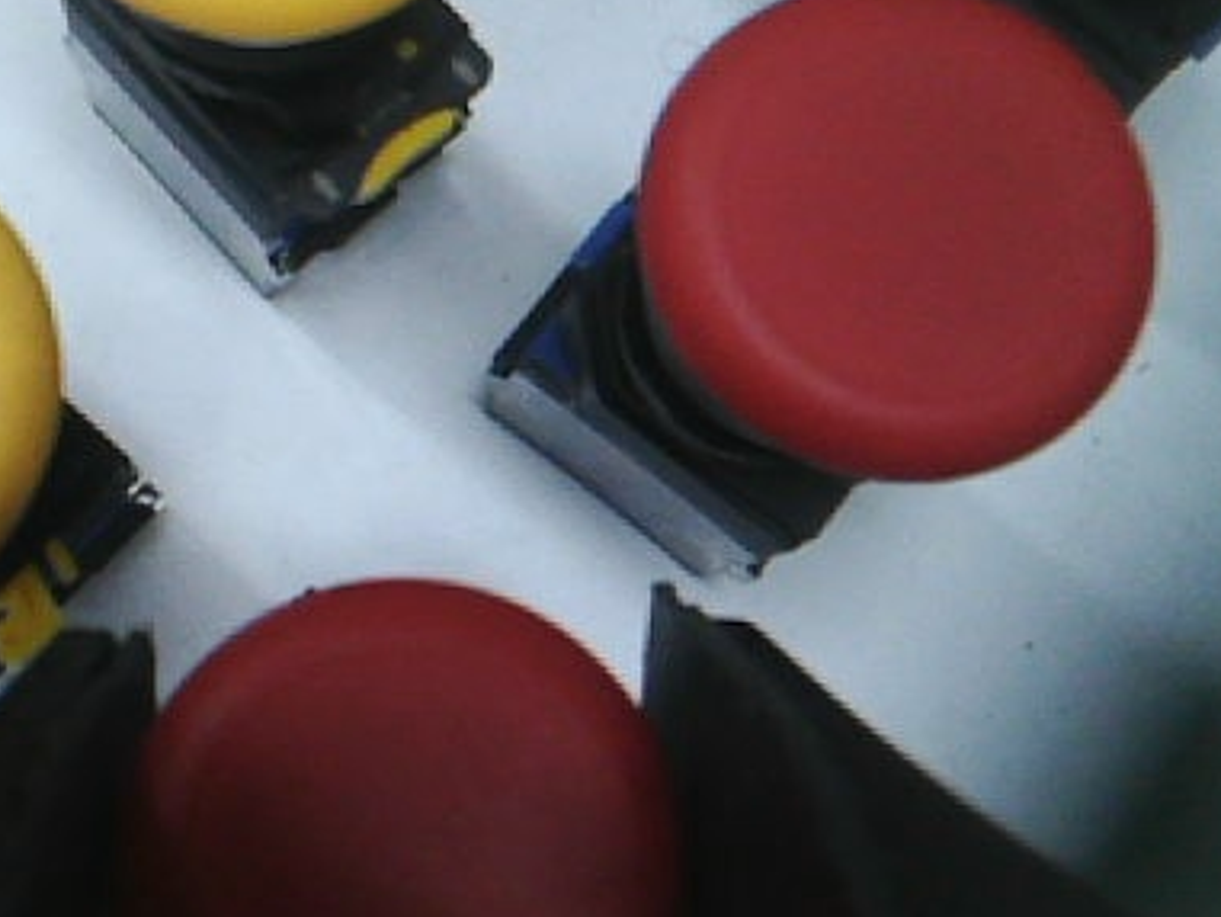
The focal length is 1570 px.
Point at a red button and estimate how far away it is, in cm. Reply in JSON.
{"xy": [402, 844], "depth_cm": 10.2}
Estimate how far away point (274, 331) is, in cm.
18.6
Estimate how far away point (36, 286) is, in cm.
11.1
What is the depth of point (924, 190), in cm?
11.4
